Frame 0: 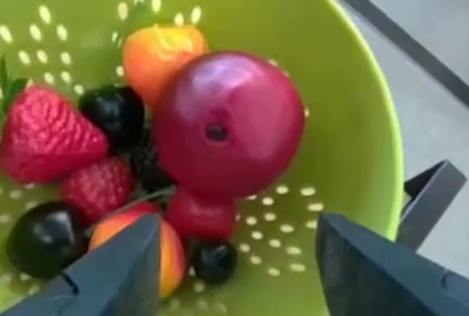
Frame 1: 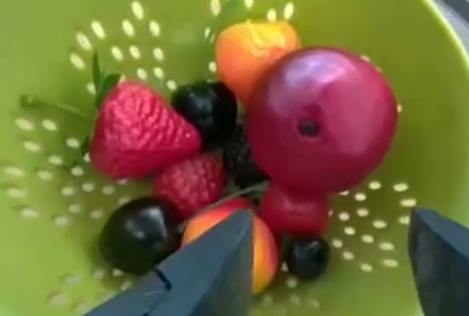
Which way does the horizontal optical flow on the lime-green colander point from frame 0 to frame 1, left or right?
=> right
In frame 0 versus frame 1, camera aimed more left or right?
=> right
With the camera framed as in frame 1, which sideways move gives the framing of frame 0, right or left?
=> right
